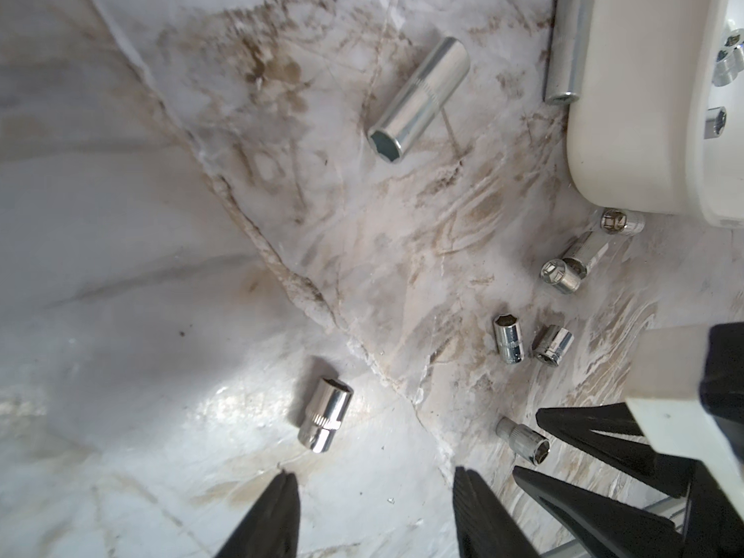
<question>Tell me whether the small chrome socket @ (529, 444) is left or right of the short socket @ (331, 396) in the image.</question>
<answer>right</answer>
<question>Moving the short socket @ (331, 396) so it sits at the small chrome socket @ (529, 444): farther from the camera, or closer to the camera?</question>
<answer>farther</answer>
